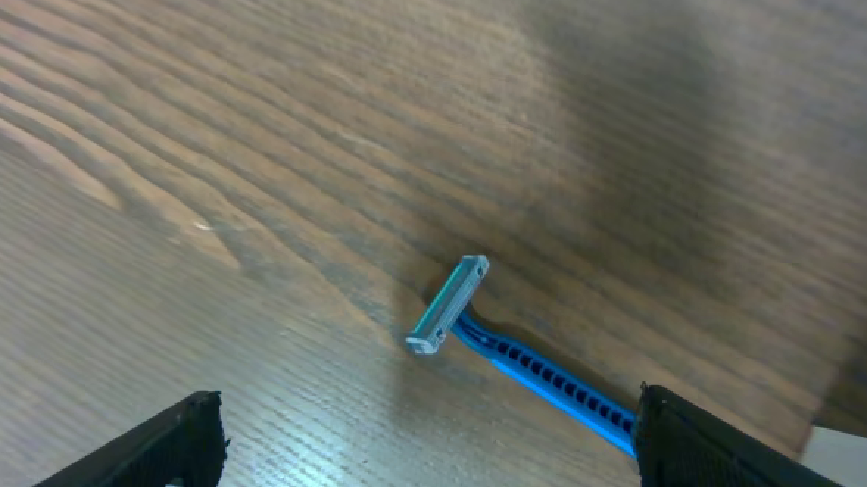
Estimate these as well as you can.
the blue razor horizontal side vs hand: Right.
the blue razor z-depth: 7 inches.
